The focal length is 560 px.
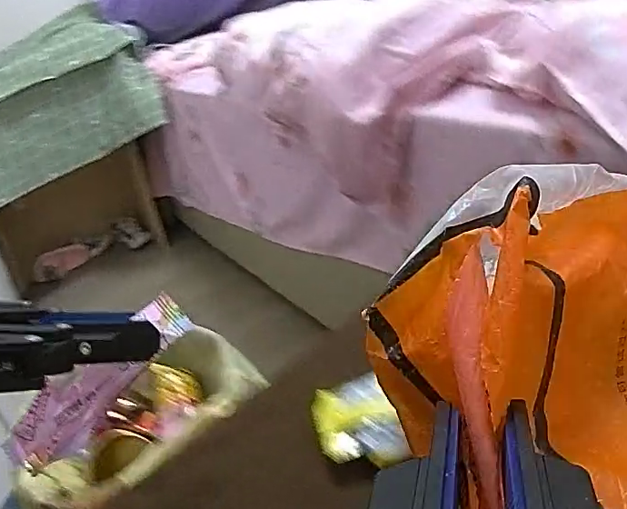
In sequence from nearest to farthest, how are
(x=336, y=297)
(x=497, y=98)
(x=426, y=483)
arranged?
(x=426, y=483) → (x=497, y=98) → (x=336, y=297)

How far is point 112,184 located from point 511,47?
1783 millimetres

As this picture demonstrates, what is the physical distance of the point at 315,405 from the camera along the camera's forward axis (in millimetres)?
342

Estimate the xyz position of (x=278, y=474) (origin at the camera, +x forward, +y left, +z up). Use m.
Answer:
(0.304, 0.025, -0.123)

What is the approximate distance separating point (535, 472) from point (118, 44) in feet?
5.958

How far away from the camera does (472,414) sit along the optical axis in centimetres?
10.6

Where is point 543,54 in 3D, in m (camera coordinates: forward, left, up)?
(0.535, -0.233, 0.218)

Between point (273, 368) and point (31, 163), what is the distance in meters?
1.061

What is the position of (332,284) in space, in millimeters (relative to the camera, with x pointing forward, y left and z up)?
(1119, -37, -58)

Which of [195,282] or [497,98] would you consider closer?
[497,98]

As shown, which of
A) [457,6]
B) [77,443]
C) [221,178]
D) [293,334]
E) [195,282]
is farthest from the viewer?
[195,282]

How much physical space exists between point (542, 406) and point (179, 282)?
1.678m

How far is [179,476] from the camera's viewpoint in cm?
31.7

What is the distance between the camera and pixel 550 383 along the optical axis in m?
0.117

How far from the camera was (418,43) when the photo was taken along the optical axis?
0.706 m

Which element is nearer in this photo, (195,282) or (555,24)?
(555,24)

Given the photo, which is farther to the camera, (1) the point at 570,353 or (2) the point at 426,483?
(1) the point at 570,353

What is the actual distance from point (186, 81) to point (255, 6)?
671 mm

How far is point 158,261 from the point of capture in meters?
1.902

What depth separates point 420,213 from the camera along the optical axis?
0.763m

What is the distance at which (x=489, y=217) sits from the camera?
0.128 m

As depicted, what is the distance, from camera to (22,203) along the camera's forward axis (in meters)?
1.909

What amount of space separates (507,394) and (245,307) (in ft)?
4.589
